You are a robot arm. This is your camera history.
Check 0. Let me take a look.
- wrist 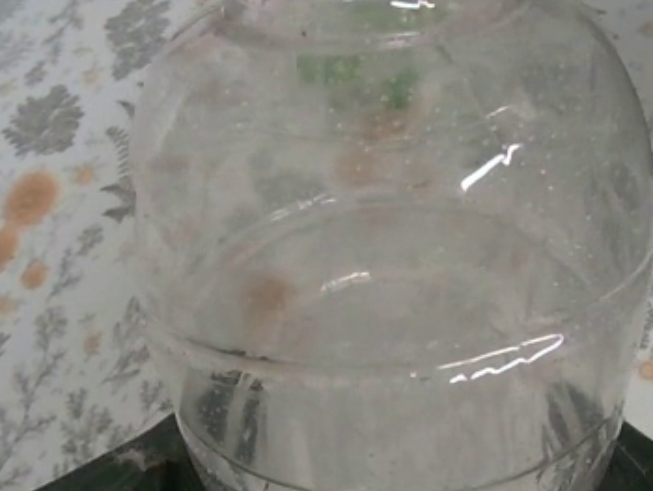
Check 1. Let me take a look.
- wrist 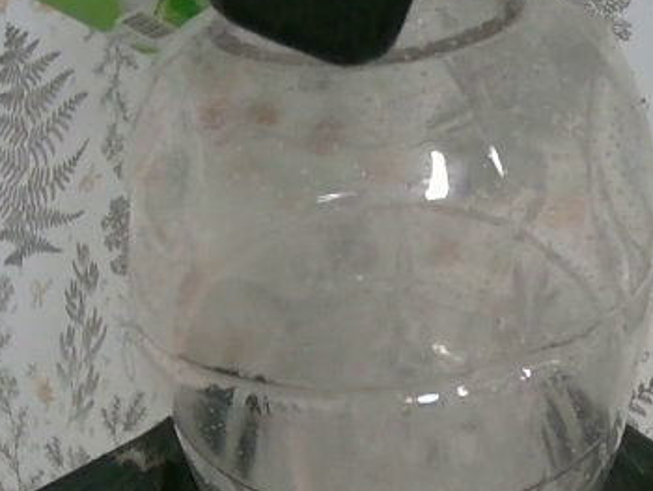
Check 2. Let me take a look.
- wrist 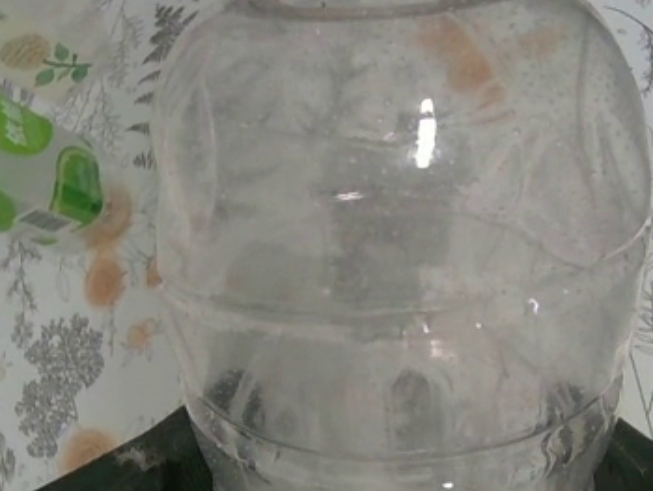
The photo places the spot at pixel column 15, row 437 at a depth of 45 cm.
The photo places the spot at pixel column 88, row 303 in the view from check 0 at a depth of 47 cm.
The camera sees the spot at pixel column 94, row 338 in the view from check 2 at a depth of 44 cm.
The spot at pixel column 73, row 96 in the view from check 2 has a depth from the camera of 49 cm.
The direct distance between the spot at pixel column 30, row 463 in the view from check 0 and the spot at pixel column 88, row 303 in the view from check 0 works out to 10 cm.
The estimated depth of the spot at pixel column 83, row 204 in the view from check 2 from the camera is 42 cm.
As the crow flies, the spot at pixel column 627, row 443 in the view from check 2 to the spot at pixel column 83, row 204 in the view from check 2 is 37 cm.
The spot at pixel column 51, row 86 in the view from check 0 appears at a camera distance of 56 cm.
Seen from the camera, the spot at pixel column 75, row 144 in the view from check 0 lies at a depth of 53 cm.
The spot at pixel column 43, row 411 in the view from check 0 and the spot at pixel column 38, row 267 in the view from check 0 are 10 cm apart.
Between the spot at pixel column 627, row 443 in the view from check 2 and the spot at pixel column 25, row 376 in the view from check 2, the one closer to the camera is the spot at pixel column 627, row 443 in the view from check 2.
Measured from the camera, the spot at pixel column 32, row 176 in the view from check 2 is 39 cm away.
